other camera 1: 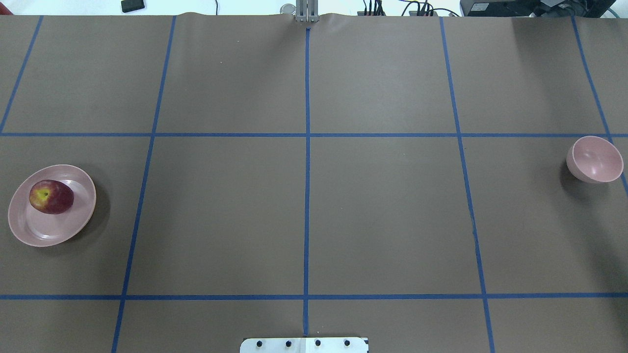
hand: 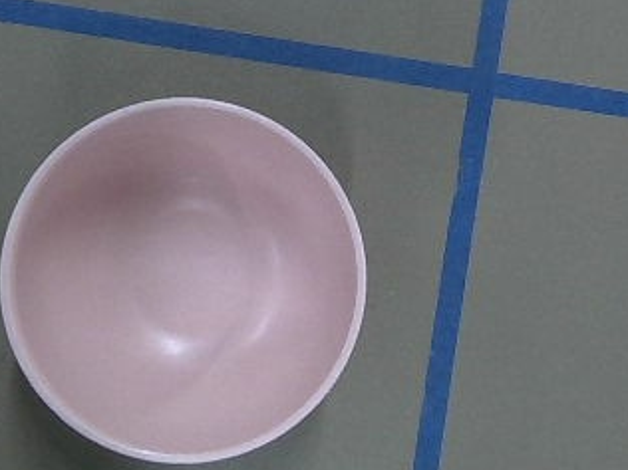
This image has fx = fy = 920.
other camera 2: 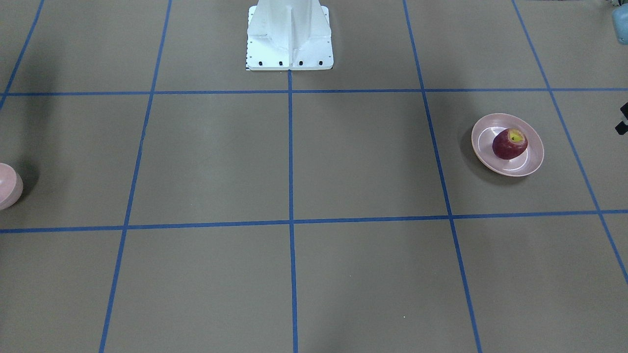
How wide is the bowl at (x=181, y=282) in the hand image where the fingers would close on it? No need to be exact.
0.12 m or so.
